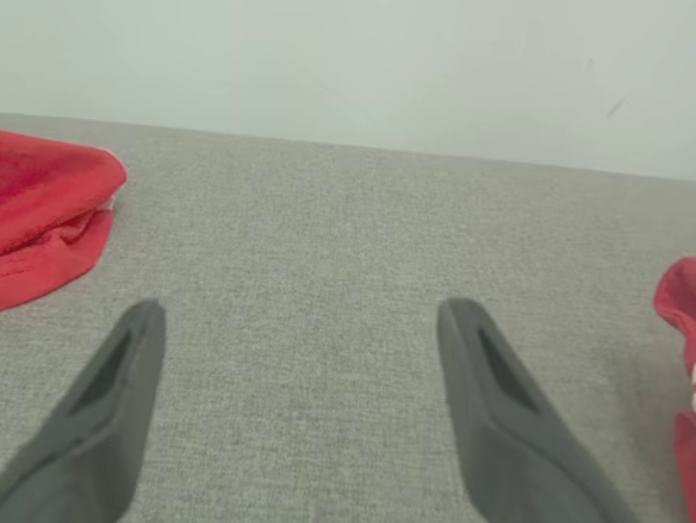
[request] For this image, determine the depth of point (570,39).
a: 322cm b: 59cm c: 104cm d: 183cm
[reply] b
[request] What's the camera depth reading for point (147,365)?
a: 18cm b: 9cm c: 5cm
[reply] b
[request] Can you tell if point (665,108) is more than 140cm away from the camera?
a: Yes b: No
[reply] b
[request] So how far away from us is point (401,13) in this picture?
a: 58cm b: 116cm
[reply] a
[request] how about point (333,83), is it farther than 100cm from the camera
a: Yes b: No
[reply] b
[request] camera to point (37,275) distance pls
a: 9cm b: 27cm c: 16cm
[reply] b
